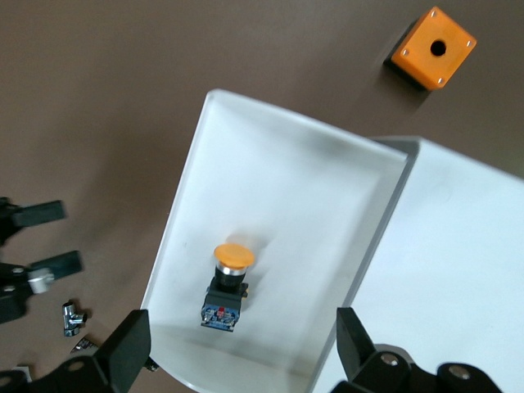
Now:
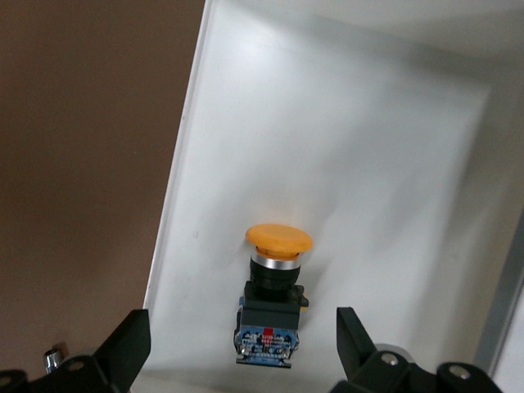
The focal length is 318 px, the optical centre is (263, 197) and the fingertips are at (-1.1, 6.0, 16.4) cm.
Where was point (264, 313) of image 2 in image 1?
[220, 298]
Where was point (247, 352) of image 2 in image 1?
[208, 320]
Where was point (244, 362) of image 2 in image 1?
[205, 325]
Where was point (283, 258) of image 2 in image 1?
[234, 268]
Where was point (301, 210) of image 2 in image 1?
[251, 238]
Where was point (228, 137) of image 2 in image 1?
[210, 188]
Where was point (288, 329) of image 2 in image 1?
[234, 309]
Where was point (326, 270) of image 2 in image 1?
[264, 275]
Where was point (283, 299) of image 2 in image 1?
[232, 291]
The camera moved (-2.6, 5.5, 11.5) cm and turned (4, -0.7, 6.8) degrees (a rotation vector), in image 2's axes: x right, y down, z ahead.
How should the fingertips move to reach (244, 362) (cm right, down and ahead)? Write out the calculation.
In image 1: (205, 325)
Lens distortion: small, but the parallax is too slight for a reliable depth
Depth: about 18.1 cm
Right of the camera = (x - centre x) * depth / focal length = (244 - 263) * 18.1 / 318 = -1.1 cm
Down from the camera = (y - centre y) * depth / focal length = (362 - 197) * 18.1 / 318 = 9.4 cm
From the fingertips = (right, down, depth) - fingertips = (-1.1, 9.4, 18.1) - (-1.1, 6.0, 16.4) = (0.0, 3.4, 1.7) cm
Between the fingers? no
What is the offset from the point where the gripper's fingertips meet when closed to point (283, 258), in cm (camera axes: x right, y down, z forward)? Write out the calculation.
In image 1: (234, 268)
Lens distortion: small
Corrected for the turn = (234, 268) rotated by (-4, 0.7, -6.8) degrees = (247, 294)
Disparity in x = 247 - 283 = -36 px
Pixels from centre = 247 - 263 = -16 px
Depth = (focal length * move right - pixels from centre * move ahead) / disparity = (318 * (-2.6) - (-16) * 11.5) / (-36) = (-826.8 - (-184)) / (-36) = -642.8 / (-36) = 17.9 cm
Right of the camera = (x - centre x) * depth / focal length = (283 - 263) * 17.9 / 318 = 1.1 cm
Down from the camera = (y - centre y) * depth / focal length = (258 - 197) * 17.9 / 318 = 3.4 cm
From the fingertips = (right, down, depth) - fingertips = (1.1, 3.4, 17.9) - (-1.1, 6.0, 16.4) = (2.2, -2.6, 1.5) cm
Between the fingers? no
